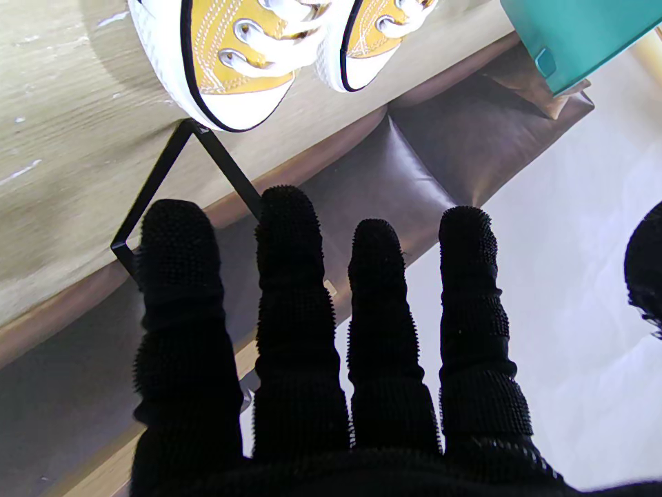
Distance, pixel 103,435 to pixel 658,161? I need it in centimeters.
Around 94 cm
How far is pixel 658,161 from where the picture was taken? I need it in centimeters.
Around 64 cm
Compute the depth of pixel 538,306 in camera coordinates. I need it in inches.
Around 21 in
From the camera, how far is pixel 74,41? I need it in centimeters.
Around 17 cm
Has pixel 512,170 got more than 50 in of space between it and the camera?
No
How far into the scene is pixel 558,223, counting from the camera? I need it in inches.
Around 23 in
